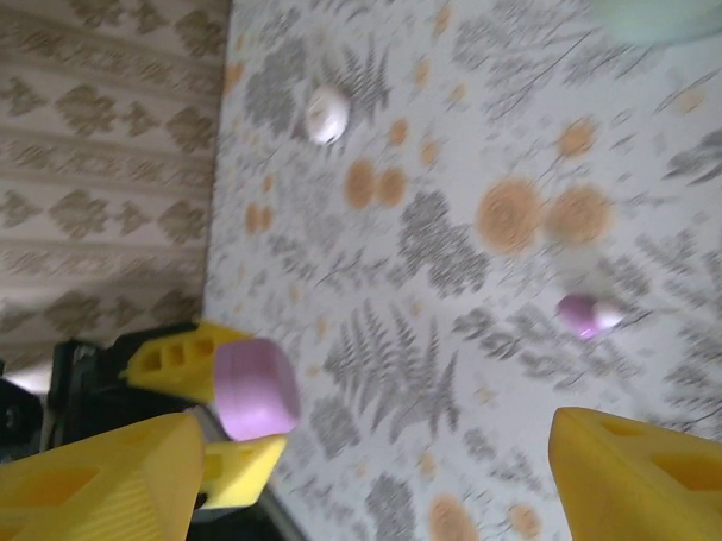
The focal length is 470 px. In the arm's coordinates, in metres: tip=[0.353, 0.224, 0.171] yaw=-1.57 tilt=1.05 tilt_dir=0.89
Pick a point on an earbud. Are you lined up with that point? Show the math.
Earbud: pixel (588, 315)
Going straight down, the gripper lands at: (685, 370)
Error right in the picture ≈ -0.032 m
Error up in the picture ≈ 0.023 m
Picture right, in the arm's axes = (cos(yaw), sin(yaw)) = (cos(-1.57), sin(-1.57)) = (0.001, -1.000)
Picture up, in the arm's axes = (-sin(yaw), cos(yaw)) = (1.000, 0.001)
Move = error right * picture right + error up * picture up = -0.032 * (0.001, -1.000) + 0.023 * (1.000, 0.001) = (0.023, 0.032) m
Target = tip + move = (0.353, 0.224) + (0.023, 0.032) = (0.376, 0.256) m
Distance to move = sqrt(0.023^2 + 0.032^2) = 0.039 m
Lined up (within 0.02 m)? 0.039 >= 0.02, so no
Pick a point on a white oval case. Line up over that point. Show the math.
White oval case: pixel (327, 113)
Going straight down, the gripper lands at: (685, 370)
Error right in the picture ≈ -0.230 m
Error up in the picture ≈ 0.192 m
Picture right, in the arm's axes = (cos(yaw), sin(yaw)) = (cos(-1.57), sin(-1.57)) = (0.001, -1.000)
Picture up, in the arm's axes = (-sin(yaw), cos(yaw)) = (1.000, 0.001)
Move = error right * picture right + error up * picture up = -0.230 * (0.001, -1.000) + 0.192 * (1.000, 0.001) = (0.192, 0.230) m
Target = tip + move = (0.353, 0.224) + (0.192, 0.230) = (0.545, 0.454) m
Distance to move = sqrt(0.192^2 + 0.230^2) = 0.300 m
Lined up to begin with (within 0.02 m)? 0.300 >= 0.02, so no
